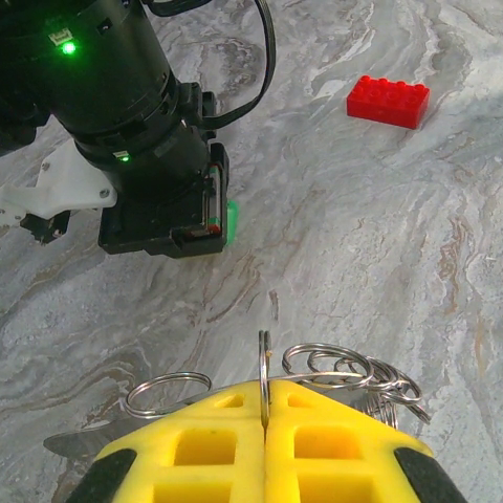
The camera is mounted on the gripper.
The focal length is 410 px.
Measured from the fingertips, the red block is 32.3 cm away.
